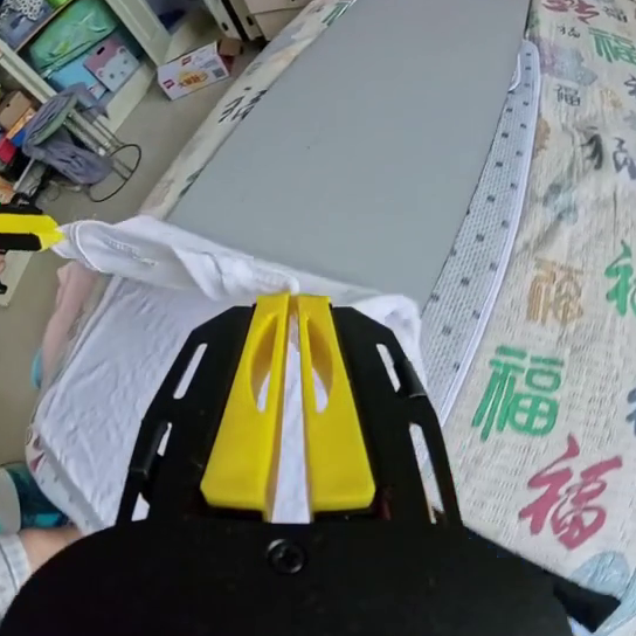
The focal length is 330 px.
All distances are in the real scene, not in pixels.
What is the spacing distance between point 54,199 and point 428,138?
224.6 centimetres

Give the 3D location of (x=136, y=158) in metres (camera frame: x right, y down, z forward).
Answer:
(-0.932, -0.823, 1.434)

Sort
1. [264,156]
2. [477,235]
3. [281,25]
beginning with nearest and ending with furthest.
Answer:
[477,235] → [264,156] → [281,25]

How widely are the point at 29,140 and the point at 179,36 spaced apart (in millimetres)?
1247

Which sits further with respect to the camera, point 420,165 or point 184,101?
point 184,101

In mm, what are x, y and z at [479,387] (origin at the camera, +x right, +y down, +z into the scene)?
(173, 74, 329)

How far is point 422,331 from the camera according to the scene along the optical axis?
35.9 centimetres

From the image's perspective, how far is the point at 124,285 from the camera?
481 mm

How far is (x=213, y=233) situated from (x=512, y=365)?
1.440 ft

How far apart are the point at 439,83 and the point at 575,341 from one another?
45.4cm

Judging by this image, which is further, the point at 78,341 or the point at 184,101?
the point at 184,101

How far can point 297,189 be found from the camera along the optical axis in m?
0.460

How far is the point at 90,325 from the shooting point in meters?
0.494

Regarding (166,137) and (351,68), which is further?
(166,137)

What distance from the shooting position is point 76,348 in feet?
1.610

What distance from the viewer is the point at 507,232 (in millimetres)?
363

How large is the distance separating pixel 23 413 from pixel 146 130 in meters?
1.611

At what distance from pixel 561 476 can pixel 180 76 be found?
2.074 meters

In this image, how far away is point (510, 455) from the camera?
29.9 centimetres

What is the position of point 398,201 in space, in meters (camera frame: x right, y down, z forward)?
(0.106, -0.150, 0.411)

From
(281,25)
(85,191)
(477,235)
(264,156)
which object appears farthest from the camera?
(85,191)

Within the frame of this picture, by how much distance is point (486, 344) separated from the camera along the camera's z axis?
341 millimetres

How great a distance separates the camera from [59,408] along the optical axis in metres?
0.446
